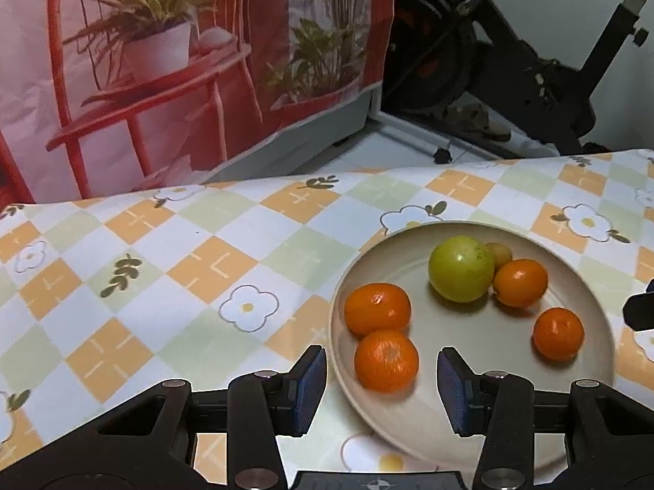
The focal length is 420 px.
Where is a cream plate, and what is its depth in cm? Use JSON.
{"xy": [492, 337], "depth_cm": 28.4}
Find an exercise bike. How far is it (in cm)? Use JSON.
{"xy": [436, 59], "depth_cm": 118.3}
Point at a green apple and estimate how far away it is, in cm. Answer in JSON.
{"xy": [461, 264], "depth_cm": 27.8}
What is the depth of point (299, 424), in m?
0.10
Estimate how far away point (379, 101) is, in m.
1.29
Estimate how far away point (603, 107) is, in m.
1.22
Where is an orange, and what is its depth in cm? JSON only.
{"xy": [386, 357], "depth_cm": 23.7}
